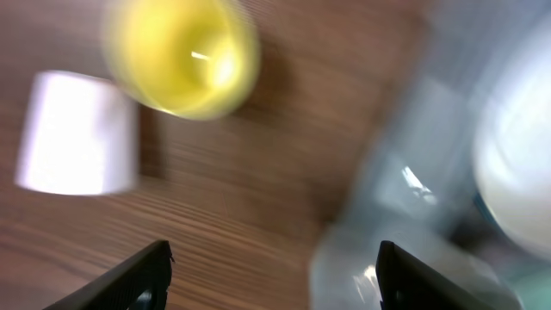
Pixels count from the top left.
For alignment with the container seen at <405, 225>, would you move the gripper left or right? Looks like right.
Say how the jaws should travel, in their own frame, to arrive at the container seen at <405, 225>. Go 5.3 inches right, 4.7 inches down and 6.1 inches forward.
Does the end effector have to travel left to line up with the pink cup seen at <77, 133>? yes
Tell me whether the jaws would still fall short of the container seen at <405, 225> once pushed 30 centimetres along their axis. no
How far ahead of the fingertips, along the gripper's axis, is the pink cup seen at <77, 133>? 5.2 inches in the pointing direction.
